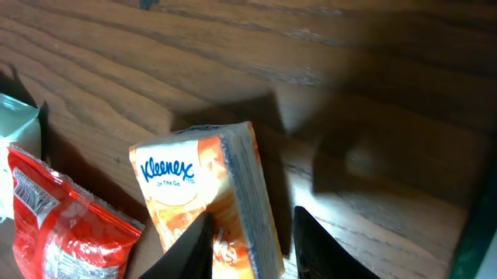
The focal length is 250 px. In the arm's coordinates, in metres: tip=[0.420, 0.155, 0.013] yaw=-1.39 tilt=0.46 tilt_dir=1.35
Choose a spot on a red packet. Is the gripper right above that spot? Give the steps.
Red packet: pixel (76, 236)
Where the gripper would land: (245, 230)
Error right in the image ≈ -0.113 m
Error up in the image ≈ -0.037 m
Image right, in the arm's axes = (cos(yaw), sin(yaw)) = (cos(-1.39), sin(-1.39)) = (0.180, -0.984)
Image up, in the arm's axes = (-sin(yaw), cos(yaw)) = (0.984, 0.180)
Move = error right × image right + error up × image up = -0.113 × (0.180, -0.984) + (-0.037) × (0.984, 0.180) = (-0.057, 0.105) m
Goal = tip + move = (0.420, 0.155) + (-0.057, 0.105) = (0.363, 0.260) m
Length of the move = √((-0.057)² + 0.105²) = 0.119 m
Lined up (within 0.02 m)? 0.119 ≥ 0.02, so no
